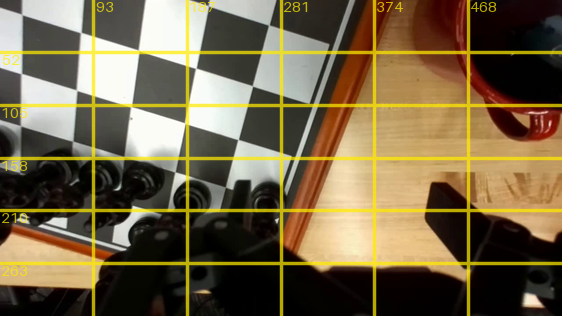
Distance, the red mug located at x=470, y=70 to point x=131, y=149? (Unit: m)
0.220 m

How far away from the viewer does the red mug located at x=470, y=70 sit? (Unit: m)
0.144 m

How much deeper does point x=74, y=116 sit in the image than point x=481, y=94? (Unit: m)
0.085 m

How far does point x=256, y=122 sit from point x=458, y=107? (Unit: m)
0.144 m

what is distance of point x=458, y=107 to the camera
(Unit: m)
0.229 m

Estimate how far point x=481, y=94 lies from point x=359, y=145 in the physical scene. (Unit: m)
0.103 m

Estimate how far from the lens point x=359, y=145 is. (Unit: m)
0.244 m

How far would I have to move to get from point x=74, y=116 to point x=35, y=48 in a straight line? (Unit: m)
0.050 m

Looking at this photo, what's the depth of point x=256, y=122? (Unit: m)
0.224 m

